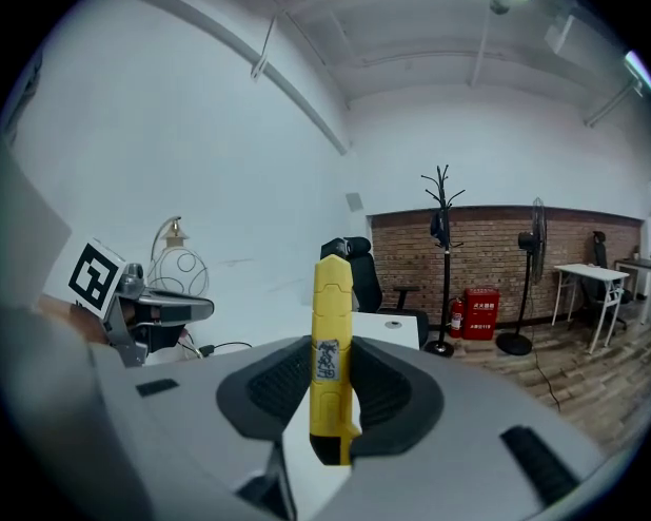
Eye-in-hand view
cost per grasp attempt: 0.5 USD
What depth would a depth sensor at the camera report for the surface at 268,284? (in metres) Return JSON.
Answer: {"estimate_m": 0.713}
is the surface at 379,292 nearer to camera compared to the point @ 331,338
Return JSON.
Answer: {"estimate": false}
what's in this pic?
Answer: A gripper's dark fingers are holding a yellow tool-like object with a label on it, in a white-walled room with a brick section at the back.
Compare the depth of the surface at 448,264 and the yellow plastic utility knife @ 333,295; which is closer to the camera? Return JSON.
Answer: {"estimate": "yellow plastic utility knife @ 333,295"}
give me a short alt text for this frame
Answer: Yellow object held upright between dark gripper fingers in an indoor room.
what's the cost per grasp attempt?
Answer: It's 0.5 USD per grasp attempt.
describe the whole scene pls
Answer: A fisheye view shows a gripper holding a yellow object over a white surface, with another device carrying a black and white square marker on the left. Behind it are a black office chair, a coat stand, a red box with a fire extinguisher and a standing fan. The room has tall white walls, a low brick section and a wood-look floor.
